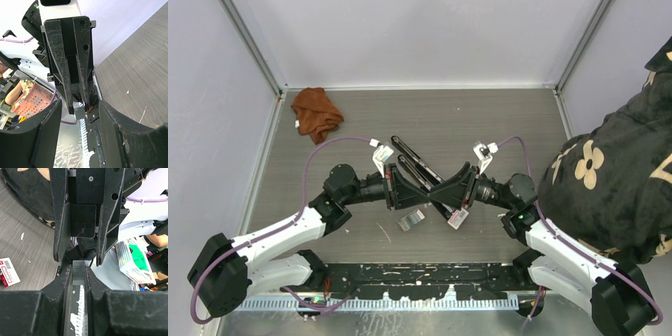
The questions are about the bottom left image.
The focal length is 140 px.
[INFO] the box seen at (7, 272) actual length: 7 cm
